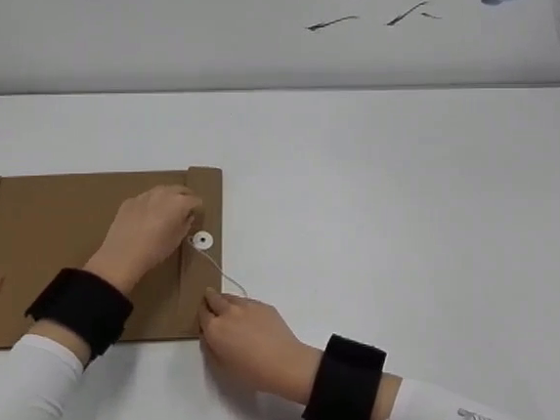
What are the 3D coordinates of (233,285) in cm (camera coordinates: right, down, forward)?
(-5.4, 8.8, 61.7)

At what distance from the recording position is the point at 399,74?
2.785 ft

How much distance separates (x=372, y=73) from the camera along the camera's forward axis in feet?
2.76

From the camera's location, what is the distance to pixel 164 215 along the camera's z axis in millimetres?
539

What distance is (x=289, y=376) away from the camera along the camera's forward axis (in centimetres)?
45.4

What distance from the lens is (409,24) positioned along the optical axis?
785 millimetres

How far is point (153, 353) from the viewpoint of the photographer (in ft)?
1.86

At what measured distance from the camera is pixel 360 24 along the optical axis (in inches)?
30.70

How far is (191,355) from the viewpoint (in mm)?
567

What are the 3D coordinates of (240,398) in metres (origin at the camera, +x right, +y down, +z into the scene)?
(-0.039, 0.188, 0.538)

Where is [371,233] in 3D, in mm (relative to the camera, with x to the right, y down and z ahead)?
(115, 29, 658)

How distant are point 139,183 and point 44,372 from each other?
1.070 ft

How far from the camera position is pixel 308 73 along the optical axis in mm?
831
